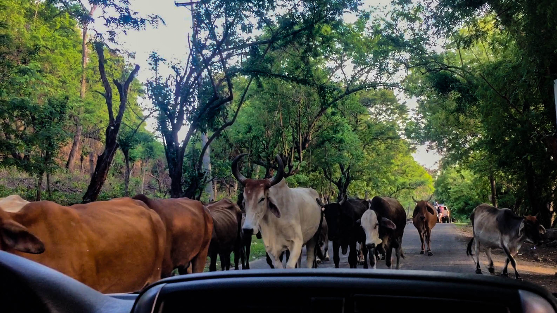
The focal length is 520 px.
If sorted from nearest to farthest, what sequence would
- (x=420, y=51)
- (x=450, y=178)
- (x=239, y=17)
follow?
1. (x=239, y=17)
2. (x=420, y=51)
3. (x=450, y=178)

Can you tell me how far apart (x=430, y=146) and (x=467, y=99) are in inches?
397

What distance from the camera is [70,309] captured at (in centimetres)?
139

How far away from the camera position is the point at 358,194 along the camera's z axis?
35.0m

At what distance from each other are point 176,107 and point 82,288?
1276cm

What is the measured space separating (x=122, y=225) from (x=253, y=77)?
1049cm

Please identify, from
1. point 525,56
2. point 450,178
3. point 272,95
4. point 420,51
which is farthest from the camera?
point 450,178

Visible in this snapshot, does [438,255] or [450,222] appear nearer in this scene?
[438,255]

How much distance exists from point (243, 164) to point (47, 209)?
1683 cm

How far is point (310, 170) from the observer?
24.6 metres

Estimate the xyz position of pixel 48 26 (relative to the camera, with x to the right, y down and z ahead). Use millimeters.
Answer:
(-9814, -5564, 22281)

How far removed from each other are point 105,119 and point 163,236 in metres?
22.3

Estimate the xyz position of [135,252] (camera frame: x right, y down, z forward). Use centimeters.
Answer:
(-145, 98, 530)

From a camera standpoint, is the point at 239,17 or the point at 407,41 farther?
the point at 407,41

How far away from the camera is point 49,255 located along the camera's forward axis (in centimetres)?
430

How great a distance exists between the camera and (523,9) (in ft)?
33.1

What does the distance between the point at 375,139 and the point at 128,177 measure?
1722 centimetres

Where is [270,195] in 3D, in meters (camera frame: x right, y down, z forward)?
(-0.12, 0.63, 8.36)

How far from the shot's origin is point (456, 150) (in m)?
23.0

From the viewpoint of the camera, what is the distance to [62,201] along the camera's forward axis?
52.7ft

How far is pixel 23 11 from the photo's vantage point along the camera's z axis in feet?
64.6

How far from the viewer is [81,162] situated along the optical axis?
25.5m

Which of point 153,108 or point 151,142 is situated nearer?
point 153,108
